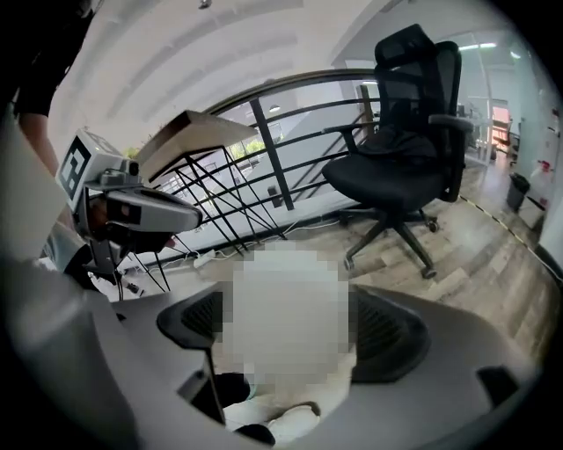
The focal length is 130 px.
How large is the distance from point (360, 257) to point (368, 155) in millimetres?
547

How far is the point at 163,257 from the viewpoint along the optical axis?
1.203 m

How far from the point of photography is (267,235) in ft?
3.508

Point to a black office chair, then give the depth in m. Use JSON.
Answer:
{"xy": [404, 167], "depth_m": 0.391}

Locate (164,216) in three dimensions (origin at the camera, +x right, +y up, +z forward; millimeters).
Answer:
(-118, 5, 104)

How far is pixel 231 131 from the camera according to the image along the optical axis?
1.168 ft

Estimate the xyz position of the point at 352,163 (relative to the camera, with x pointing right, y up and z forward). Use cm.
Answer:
(32.4, 28.0, 56.8)

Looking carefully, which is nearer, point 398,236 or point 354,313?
point 354,313

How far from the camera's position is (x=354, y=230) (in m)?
0.825

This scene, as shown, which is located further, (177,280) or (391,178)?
(177,280)

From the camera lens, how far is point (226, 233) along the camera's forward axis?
1.106 m

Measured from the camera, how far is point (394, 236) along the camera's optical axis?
26.28 inches

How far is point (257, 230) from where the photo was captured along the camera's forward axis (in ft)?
3.479

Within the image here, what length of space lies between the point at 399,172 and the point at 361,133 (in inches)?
93.82

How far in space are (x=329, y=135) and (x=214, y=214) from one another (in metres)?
2.219

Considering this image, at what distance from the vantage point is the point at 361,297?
6.5cm

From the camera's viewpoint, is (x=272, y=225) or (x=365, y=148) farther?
(x=272, y=225)

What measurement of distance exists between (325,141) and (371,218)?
1.956 metres
